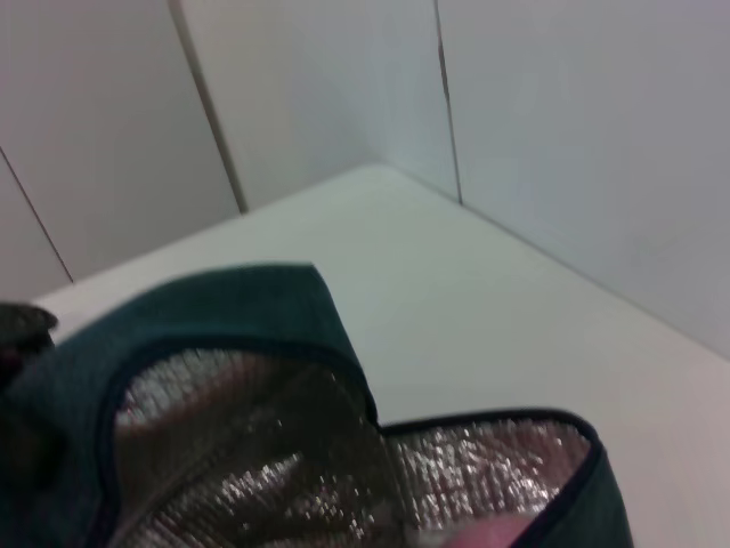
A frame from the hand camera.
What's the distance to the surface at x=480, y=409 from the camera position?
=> 42.4 cm
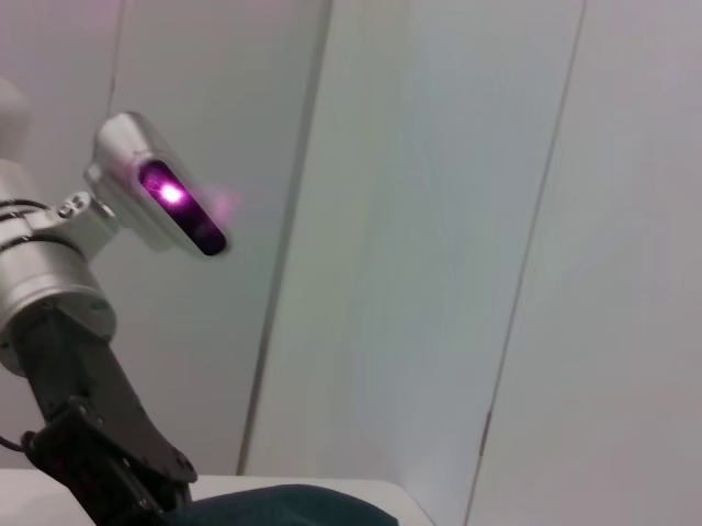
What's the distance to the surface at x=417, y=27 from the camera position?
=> 82.7 cm
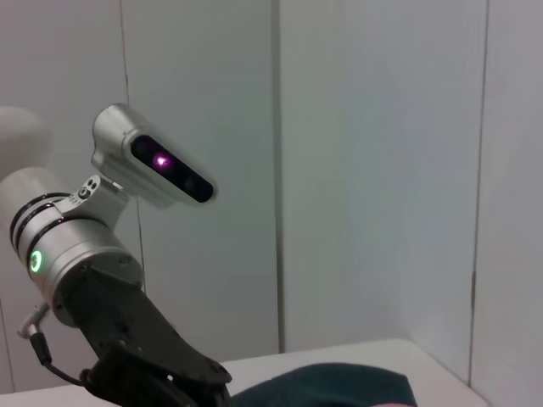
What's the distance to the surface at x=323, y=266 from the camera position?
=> 102.1 cm
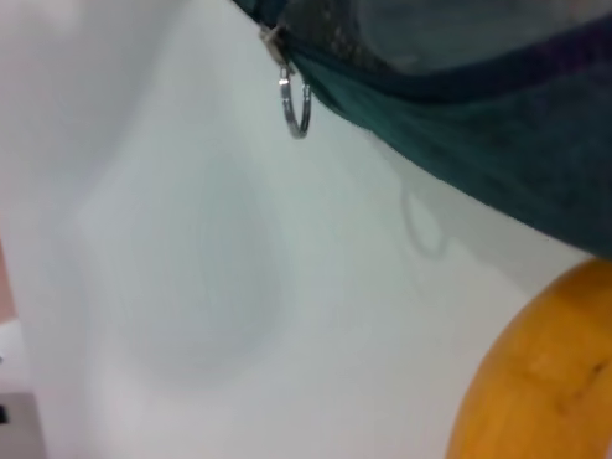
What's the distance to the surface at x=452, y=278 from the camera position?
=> 25.5 cm
